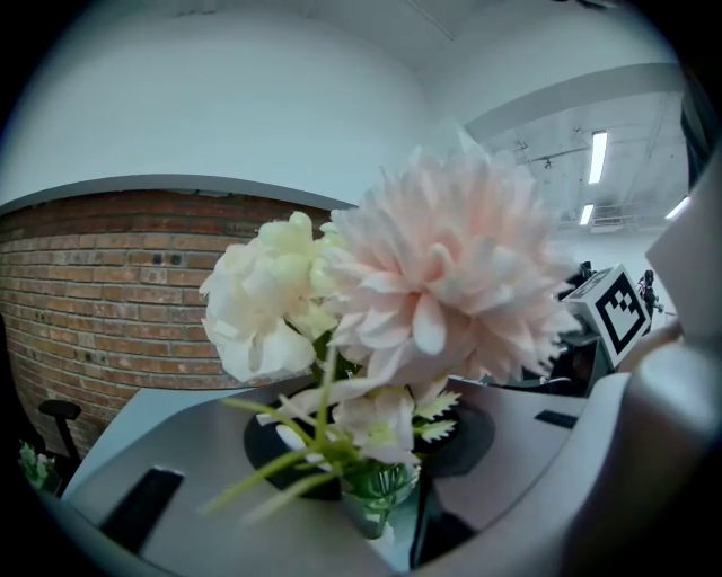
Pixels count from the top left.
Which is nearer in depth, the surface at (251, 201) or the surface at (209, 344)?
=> The surface at (209, 344).
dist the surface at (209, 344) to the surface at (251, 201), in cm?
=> ~51 cm.
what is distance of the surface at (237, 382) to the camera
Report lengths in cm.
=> ~47 cm.
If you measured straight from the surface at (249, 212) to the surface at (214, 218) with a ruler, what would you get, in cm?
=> ~12 cm.
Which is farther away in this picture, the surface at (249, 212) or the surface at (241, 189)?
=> The surface at (249, 212).
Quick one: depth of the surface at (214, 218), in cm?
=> ~44 cm.
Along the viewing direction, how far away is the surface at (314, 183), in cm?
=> ~49 cm.
